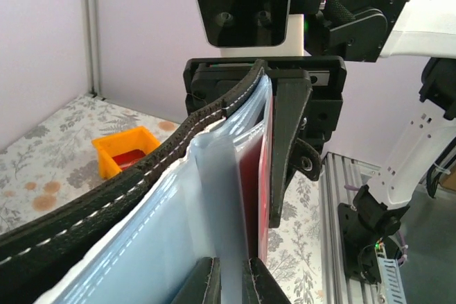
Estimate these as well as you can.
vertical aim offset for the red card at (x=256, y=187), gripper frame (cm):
up 1.8
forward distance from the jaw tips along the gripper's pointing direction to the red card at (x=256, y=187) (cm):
2.3
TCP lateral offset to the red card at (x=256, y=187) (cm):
right 0.9
